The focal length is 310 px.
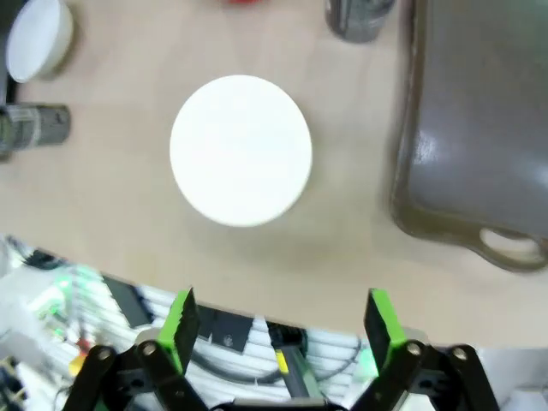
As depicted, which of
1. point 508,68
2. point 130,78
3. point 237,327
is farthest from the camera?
point 237,327

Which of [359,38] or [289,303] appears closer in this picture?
[359,38]

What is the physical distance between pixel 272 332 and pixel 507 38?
1.604ft

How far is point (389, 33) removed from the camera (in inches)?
9.22

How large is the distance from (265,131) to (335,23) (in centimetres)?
11.0

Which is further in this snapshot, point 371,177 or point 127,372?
point 371,177

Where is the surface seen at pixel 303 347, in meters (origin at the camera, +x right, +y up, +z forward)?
(0.041, -0.220, 0.474)

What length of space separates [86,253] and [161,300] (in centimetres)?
20.6

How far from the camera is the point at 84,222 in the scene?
1.098ft

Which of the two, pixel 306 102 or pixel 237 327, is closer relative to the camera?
pixel 306 102

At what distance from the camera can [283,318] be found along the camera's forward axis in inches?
12.41

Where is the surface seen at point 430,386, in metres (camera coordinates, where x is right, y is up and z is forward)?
(0.053, -0.061, 0.087)

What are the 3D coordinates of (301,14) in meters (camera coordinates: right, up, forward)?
(0.021, 0.180, 0.243)

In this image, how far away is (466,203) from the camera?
25.3cm

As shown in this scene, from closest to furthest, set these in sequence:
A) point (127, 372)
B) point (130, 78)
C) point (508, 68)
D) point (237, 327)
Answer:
point (127, 372), point (508, 68), point (130, 78), point (237, 327)

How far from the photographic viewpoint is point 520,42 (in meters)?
0.204

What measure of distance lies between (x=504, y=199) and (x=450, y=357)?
0.234 meters

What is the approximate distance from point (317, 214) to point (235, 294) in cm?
12.3

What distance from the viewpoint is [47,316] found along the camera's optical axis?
1.686ft

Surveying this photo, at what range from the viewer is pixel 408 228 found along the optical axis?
0.244 m

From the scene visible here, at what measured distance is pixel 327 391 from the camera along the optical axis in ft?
1.658

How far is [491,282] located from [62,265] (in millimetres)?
733

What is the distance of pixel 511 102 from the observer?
0.222m
